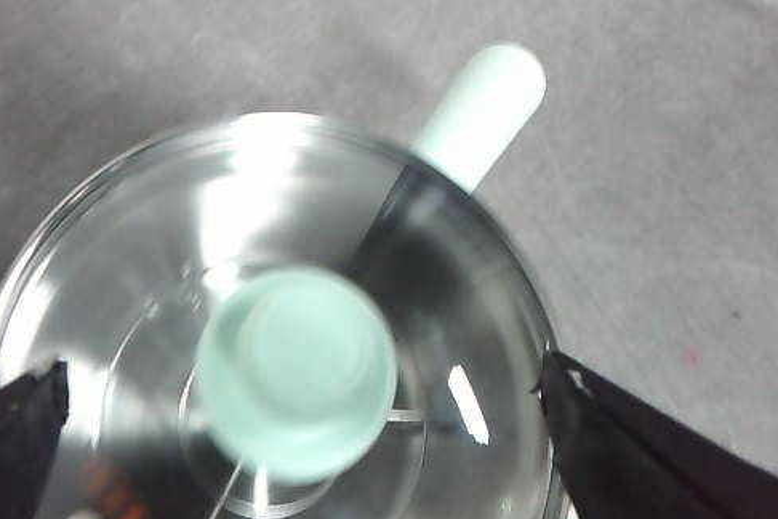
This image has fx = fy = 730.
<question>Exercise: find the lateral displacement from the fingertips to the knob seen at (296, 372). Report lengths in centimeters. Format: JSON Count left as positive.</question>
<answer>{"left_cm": 0.3}</answer>
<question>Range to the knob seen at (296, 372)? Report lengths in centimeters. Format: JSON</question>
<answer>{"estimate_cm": 15.6}</answer>
